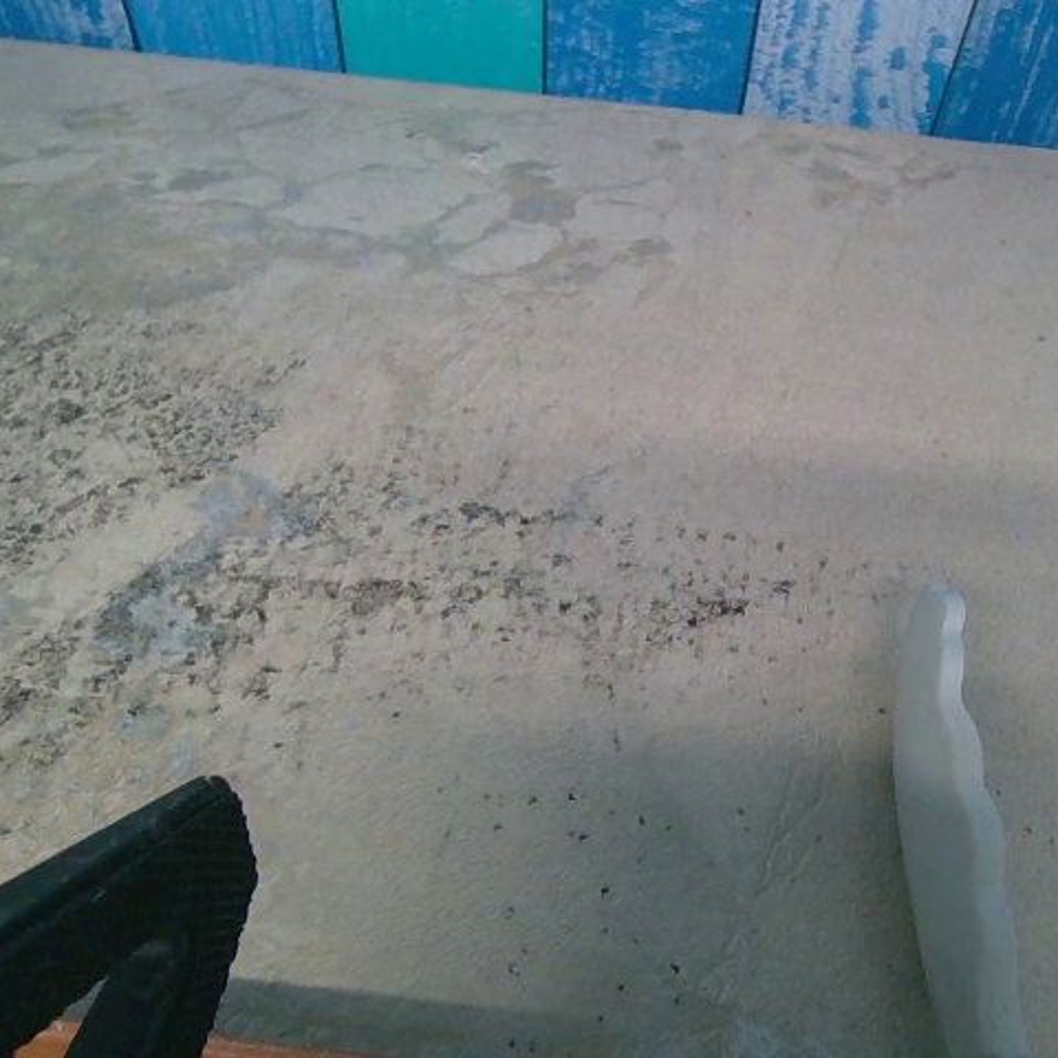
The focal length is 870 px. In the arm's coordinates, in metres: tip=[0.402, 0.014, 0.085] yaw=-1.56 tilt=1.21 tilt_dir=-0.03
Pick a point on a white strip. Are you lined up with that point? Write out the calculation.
White strip: at (951, 849)
Going straight down, the gripper lands at: (618, 994)
Offset right in the picture ≈ 0.055 m
Offset up in the picture ≈ 0.018 m
Picture right, in the arm's axes = (cos(yaw), sin(yaw)) = (cos(-1.56), sin(-1.56)) = (0.011, -1.000)
Picture up, in the arm's axes = (-sin(yaw), cos(yaw)) = (1.000, 0.011)
Move = offset right · picture right + offset up · picture up = 0.055 · (0.011, -1.000) + 0.018 · (1.000, 0.011) = (0.019, -0.055) m
Target = tip + move = (0.402, 0.014) + (0.019, -0.055) = (0.421, -0.041) m
Length of the move = √(0.019² + (-0.055)²) = 0.058 m
Lined up (within 0.02 m)? 0.058 ≥ 0.02, so no
